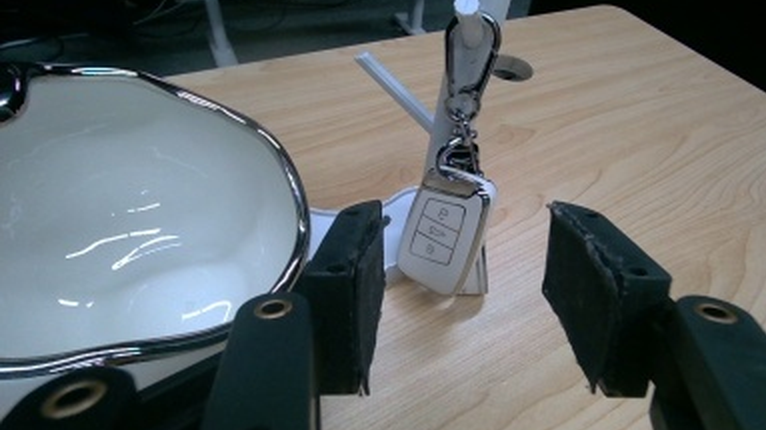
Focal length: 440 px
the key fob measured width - 38 mm.
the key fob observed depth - 198 mm.
